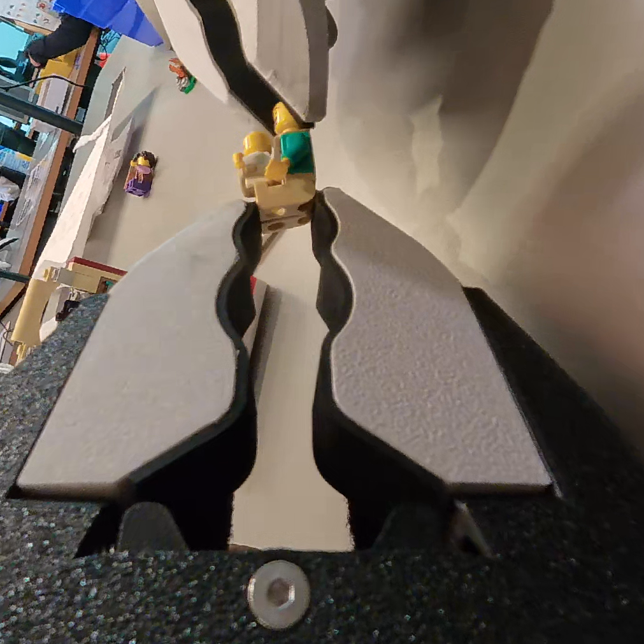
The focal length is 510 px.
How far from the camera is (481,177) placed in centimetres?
14.4

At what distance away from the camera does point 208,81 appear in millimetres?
139

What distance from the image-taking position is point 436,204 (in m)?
0.154

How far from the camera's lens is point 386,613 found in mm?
54

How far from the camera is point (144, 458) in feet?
0.223

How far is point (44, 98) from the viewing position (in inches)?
76.68

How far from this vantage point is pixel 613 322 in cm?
11.2

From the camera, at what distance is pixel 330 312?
0.340 feet

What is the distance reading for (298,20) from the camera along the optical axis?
0.114m

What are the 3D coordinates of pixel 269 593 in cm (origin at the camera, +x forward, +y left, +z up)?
(5.6, 0.6, -2.6)
